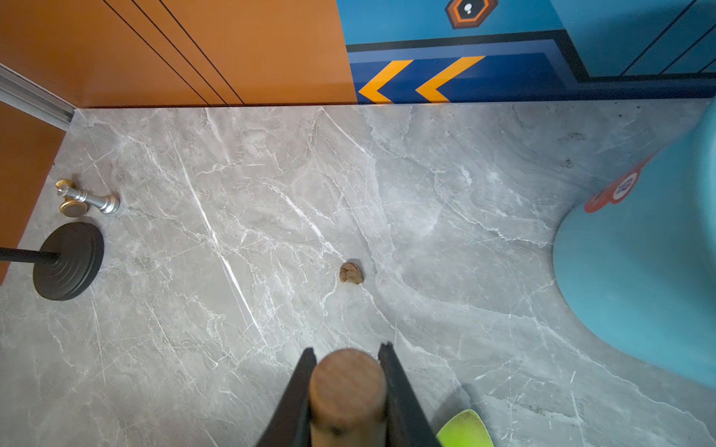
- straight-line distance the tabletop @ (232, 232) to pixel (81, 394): 287 mm
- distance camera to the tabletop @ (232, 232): 359 mm
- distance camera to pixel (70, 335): 369 mm
